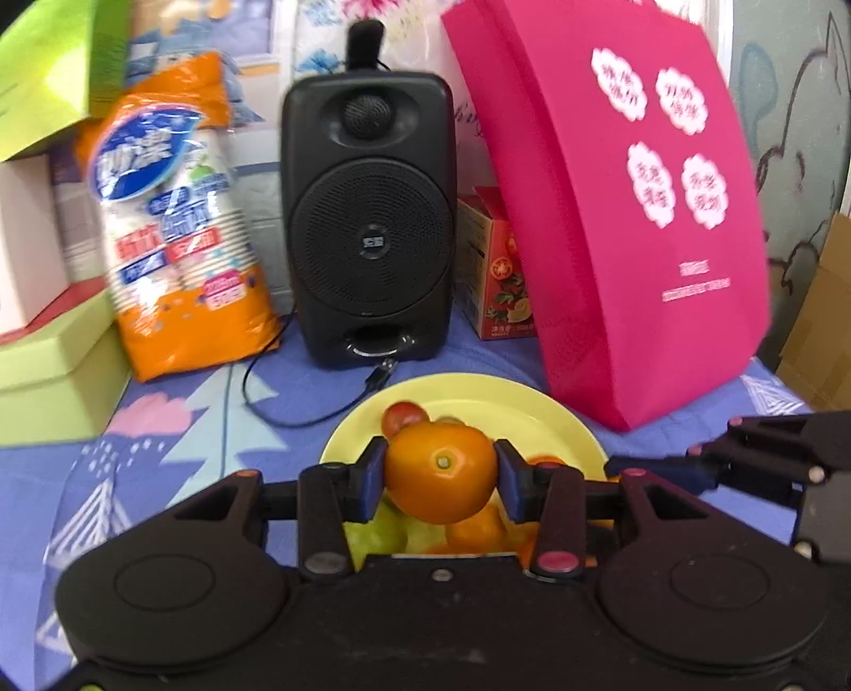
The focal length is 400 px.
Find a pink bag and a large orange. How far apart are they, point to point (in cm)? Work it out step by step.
Pink bag: pixel (628, 213), depth ≈ 25.1 cm
Large orange: pixel (440, 479), depth ≈ 12.3 cm
Offset across the image ≈ 19.5 cm
Depth offset = 25.1 − 12.3 = 12.8 cm
Straight-line distance = √(offset across the image² + depth offset²) = √(19.5² + 12.8²) = 23.3 cm
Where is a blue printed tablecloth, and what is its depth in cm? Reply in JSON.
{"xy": [176, 426], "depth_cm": 25.3}
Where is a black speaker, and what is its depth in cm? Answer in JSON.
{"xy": [373, 224], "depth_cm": 26.1}
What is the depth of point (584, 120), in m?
0.235
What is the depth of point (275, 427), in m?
0.266
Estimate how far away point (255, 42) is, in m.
0.247
